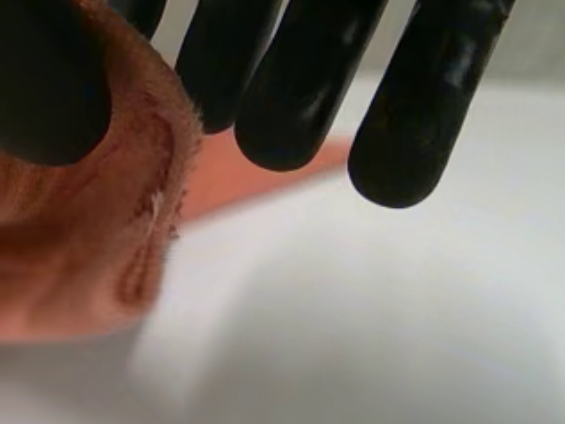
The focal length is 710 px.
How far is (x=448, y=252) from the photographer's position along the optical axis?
40.9 centimetres

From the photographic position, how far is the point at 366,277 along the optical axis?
38.3 centimetres

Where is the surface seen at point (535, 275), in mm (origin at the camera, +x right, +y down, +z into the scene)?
(133, 33, 399)

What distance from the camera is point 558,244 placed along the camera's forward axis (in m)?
0.42

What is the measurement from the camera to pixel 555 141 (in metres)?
0.53

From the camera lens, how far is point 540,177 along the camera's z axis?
1.598 feet

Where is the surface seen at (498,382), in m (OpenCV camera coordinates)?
(0.094, 0.075, 0.331)

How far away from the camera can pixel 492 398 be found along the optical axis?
0.32 metres

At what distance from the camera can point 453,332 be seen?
0.35 meters

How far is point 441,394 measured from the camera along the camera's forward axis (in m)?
0.32

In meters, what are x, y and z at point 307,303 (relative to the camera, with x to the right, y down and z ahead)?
(0.011, 0.046, 0.360)

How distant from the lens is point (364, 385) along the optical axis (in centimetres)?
32.0
